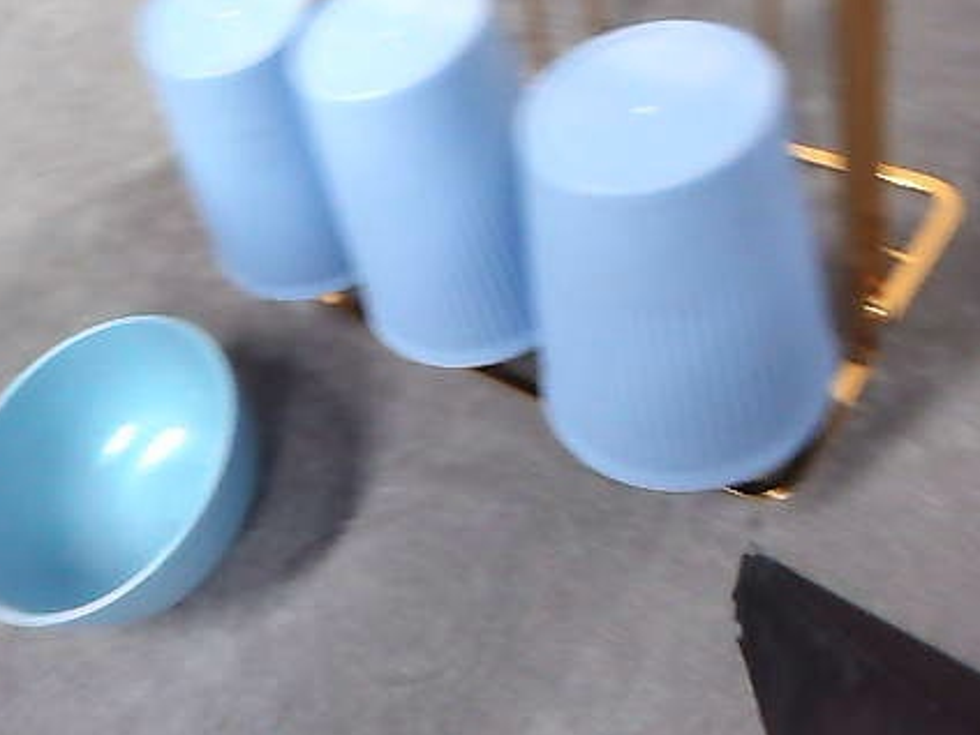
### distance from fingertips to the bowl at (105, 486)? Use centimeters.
Around 31.6 cm to the bowl at (105, 486).

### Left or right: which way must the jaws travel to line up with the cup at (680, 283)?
Right!

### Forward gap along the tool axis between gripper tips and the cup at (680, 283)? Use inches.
Something like 4.9 in.

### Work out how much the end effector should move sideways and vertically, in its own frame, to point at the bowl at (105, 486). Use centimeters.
Move the gripper 10.0 cm to the left and 13.4 cm down.

